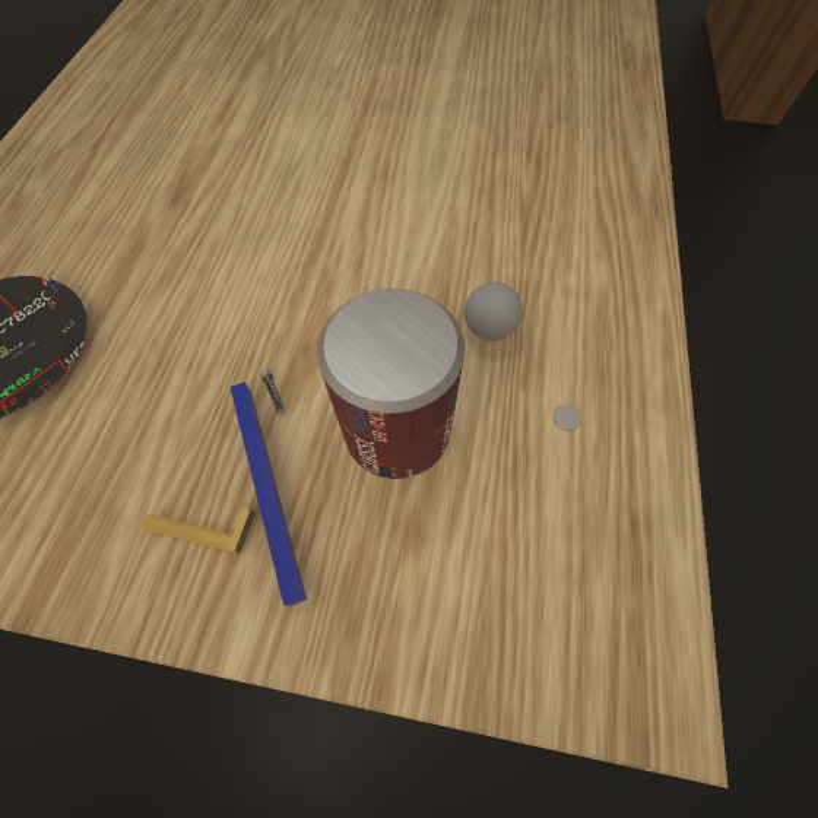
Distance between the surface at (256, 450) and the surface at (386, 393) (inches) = 5
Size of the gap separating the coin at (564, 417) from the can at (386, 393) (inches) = 3
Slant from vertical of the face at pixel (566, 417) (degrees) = 90
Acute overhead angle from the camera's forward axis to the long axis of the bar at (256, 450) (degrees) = 20
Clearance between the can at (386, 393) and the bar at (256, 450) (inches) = 2
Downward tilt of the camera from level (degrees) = 64
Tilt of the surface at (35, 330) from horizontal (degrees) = 0
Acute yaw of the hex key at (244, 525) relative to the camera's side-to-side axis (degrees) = 13
